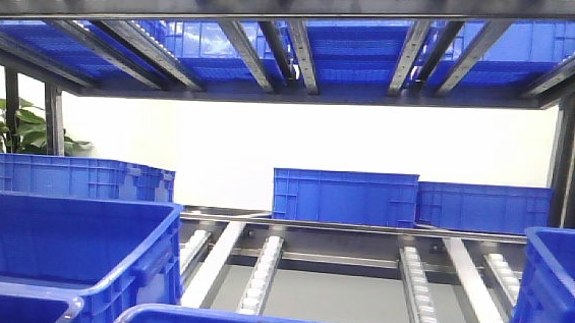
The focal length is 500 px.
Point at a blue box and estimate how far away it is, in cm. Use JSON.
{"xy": [352, 198], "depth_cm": 148.6}
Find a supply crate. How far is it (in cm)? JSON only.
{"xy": [451, 206], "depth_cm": 174.9}
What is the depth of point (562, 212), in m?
1.73
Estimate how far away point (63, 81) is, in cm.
206.9
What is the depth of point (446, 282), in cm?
109.5
